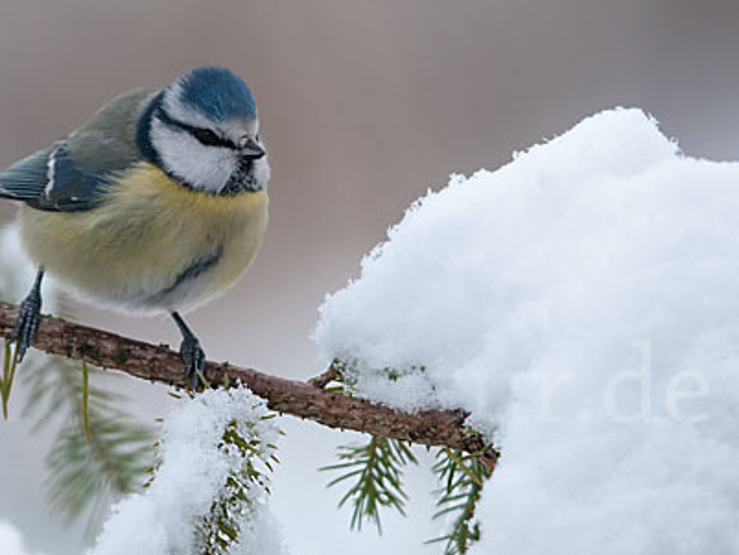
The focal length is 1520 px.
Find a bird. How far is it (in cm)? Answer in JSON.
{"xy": [140, 203], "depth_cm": 41.6}
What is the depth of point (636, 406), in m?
0.253
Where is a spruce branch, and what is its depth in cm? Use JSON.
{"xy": [126, 353], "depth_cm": 33.9}
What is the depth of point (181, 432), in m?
0.286
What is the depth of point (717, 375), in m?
0.251
